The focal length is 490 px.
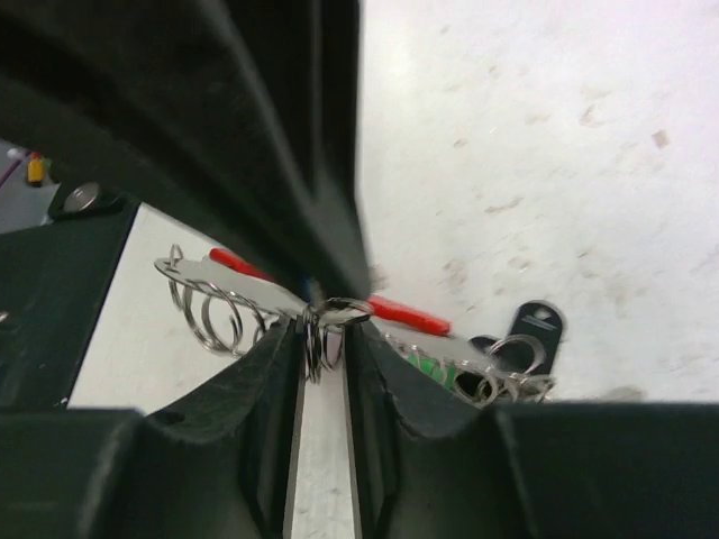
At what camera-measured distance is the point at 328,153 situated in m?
0.118

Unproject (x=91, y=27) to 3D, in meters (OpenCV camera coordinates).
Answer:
(-0.033, -0.030, 0.059)

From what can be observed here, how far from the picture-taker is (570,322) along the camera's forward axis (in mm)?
230

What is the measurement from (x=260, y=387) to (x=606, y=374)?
0.176m

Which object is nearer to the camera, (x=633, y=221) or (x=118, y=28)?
(x=118, y=28)

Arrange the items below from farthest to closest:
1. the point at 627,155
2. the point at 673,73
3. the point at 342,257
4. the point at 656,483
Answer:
the point at 673,73
the point at 627,155
the point at 342,257
the point at 656,483

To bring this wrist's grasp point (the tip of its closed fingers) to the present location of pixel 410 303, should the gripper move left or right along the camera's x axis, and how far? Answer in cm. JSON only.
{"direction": "right", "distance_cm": 3.7}

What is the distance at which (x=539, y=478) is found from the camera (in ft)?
0.108

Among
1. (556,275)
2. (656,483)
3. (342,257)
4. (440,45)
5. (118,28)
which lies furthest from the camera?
(440,45)

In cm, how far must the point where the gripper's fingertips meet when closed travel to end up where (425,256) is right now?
13.3

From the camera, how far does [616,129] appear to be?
28.9 centimetres

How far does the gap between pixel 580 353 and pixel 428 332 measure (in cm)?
6.7

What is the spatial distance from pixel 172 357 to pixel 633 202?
263 millimetres

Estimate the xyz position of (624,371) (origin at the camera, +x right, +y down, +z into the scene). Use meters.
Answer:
(0.112, 0.043, 0.212)

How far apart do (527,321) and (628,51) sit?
21.4cm

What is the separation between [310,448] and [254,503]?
14.9 centimetres

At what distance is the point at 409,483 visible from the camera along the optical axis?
0.062 m

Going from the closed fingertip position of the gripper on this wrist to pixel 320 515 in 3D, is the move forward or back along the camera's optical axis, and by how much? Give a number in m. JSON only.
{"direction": "forward", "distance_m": 0.058}

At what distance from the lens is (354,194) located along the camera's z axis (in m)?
0.128

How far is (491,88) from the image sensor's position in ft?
1.110

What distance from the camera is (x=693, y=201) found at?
250 mm

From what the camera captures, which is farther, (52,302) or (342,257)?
(52,302)

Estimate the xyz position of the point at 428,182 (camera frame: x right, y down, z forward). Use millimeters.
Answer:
(42, -53, 302)

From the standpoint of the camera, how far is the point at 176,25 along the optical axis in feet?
0.200

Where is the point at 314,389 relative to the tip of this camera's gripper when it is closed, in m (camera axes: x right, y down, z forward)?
(-0.012, 0.041, 0.092)

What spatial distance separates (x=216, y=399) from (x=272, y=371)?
0.062 ft
